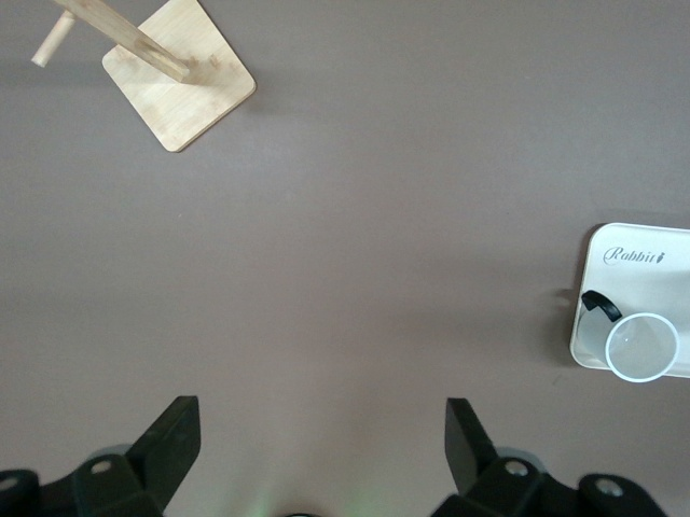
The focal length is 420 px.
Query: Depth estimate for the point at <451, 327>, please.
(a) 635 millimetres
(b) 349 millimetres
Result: (a) 635 millimetres
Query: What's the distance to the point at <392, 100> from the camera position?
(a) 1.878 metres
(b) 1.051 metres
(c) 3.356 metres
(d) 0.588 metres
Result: (d) 0.588 metres
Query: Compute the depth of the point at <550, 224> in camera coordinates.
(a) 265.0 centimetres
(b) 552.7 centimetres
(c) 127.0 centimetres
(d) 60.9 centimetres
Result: (d) 60.9 centimetres
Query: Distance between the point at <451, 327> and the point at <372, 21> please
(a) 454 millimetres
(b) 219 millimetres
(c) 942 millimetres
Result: (a) 454 millimetres
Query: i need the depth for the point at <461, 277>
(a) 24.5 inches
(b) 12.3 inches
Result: (a) 24.5 inches
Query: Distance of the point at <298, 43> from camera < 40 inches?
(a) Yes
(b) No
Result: (a) Yes
